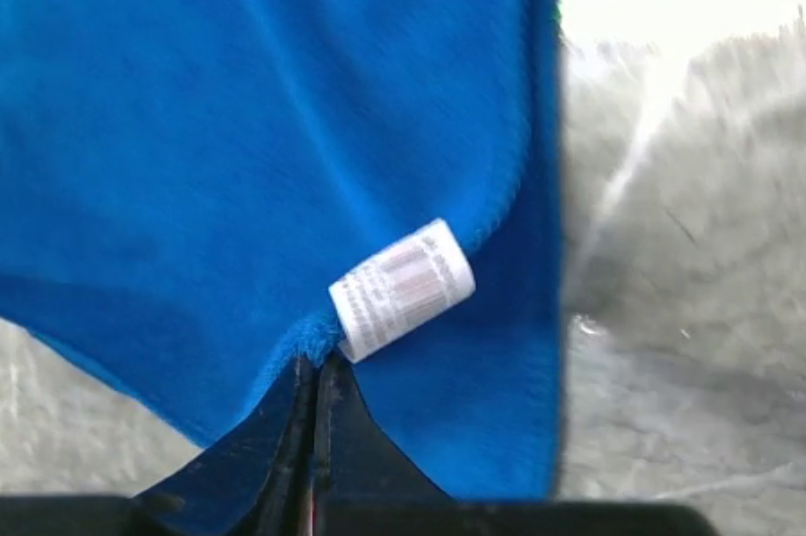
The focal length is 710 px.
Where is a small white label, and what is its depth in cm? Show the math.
Location: (399, 289)
Opposite edges: (341, 323), (462, 252)
Apparent size = √((462 - 341)² + (323 - 252)²) = 140 px
True size ≈ 3.0 cm
Depth = focal length × true size / apparent size = 710 × 3.0 / 140 = 15.2 cm
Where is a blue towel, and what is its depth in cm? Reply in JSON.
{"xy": [252, 67], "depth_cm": 21.0}
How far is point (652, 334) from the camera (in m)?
0.150
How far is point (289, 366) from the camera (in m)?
0.138
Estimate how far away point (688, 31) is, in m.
0.133
